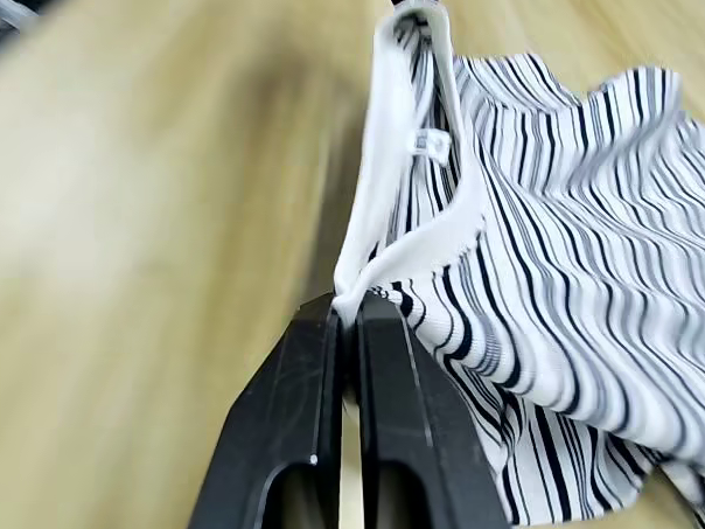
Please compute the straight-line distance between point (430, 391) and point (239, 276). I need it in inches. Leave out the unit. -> 5.5
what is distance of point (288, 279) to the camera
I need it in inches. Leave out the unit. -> 7.1
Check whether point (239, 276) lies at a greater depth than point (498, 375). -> yep
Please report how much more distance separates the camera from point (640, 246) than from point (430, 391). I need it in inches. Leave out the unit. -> 5.3
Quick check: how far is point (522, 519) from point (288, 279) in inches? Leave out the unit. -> 5.5
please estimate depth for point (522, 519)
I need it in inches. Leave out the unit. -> 5.1
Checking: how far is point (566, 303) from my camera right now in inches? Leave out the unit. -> 6.1
